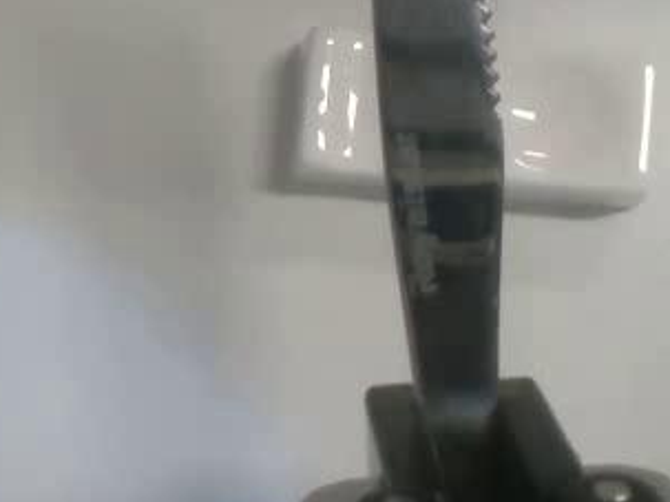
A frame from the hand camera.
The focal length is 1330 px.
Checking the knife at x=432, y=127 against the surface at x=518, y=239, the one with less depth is the knife at x=432, y=127.
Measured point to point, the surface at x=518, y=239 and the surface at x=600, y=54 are 4 cm apart.
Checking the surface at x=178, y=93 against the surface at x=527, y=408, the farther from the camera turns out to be the surface at x=178, y=93.
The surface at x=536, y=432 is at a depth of 16 cm.
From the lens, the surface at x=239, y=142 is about 30 cm away.
